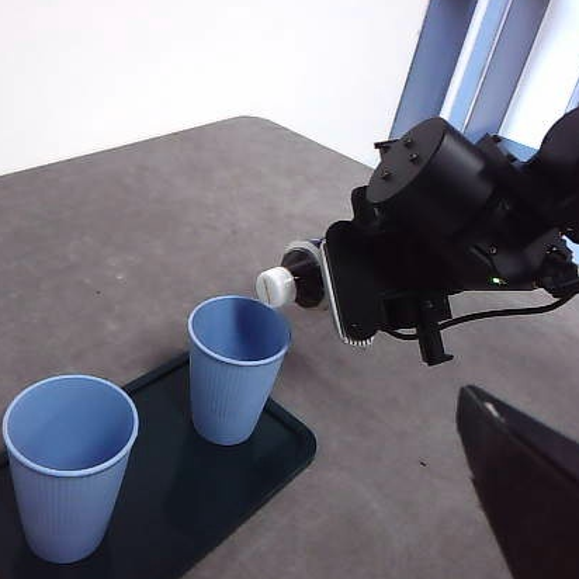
If the cup seen at (70, 426) slid sideways at a constant speed, which way, right or left, would get it out of the photo later? right
To push the cup seen at (70, 426) off the farther of the photo's left and right edges, which side of it do I poke, left or right? left
